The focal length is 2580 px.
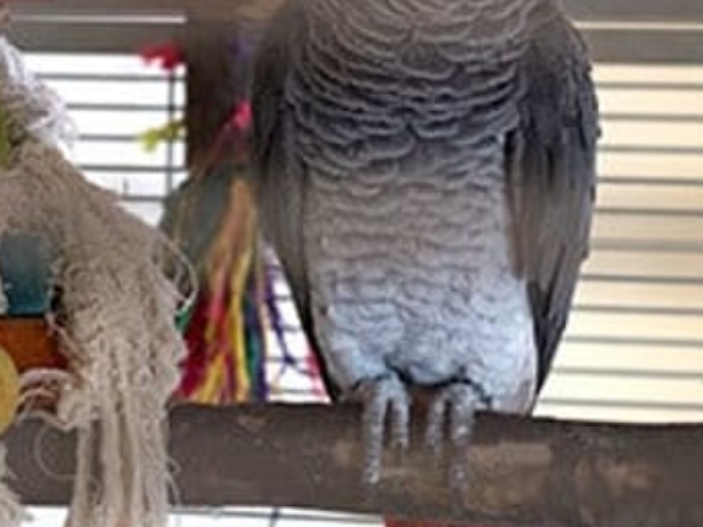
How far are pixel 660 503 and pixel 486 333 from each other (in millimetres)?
327

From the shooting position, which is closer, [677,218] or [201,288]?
[201,288]

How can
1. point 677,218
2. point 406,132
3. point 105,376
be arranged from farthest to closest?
point 677,218
point 406,132
point 105,376

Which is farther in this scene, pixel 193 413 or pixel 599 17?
pixel 599 17

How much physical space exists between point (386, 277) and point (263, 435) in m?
0.27

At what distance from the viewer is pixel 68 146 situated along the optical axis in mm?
1302

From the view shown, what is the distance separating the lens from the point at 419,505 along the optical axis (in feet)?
4.19

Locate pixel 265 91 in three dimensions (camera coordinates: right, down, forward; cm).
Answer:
(-5, -10, 154)

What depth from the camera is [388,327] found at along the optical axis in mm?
1544

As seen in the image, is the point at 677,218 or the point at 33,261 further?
the point at 677,218

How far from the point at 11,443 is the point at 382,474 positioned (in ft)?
0.60

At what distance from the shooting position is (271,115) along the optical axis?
1.54 m

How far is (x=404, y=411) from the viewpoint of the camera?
136cm

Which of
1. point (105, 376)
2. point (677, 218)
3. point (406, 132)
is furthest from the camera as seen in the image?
point (677, 218)

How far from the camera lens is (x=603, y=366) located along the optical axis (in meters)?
2.20

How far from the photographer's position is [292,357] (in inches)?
73.6

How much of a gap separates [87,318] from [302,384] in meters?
0.79

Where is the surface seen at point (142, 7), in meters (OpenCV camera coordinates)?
(-0.14, -0.17, 1.71)

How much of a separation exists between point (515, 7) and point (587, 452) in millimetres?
337

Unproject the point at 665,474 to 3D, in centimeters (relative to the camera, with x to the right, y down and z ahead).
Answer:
(15, 10, 124)

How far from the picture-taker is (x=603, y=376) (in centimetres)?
215

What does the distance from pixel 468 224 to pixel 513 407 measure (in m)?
0.12

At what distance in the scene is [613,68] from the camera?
2.12 m
